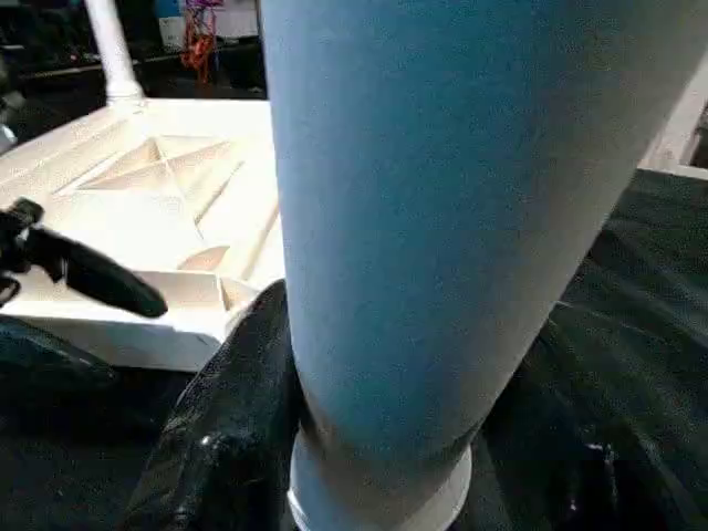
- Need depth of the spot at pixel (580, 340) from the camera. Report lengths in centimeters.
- 32.8 cm.
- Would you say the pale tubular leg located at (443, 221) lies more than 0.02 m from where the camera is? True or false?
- True.
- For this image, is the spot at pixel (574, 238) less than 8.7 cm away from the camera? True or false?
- True.
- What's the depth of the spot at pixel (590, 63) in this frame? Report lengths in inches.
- 1.4 in.
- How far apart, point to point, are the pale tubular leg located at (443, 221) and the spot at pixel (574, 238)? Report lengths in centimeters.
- 1.8 cm.
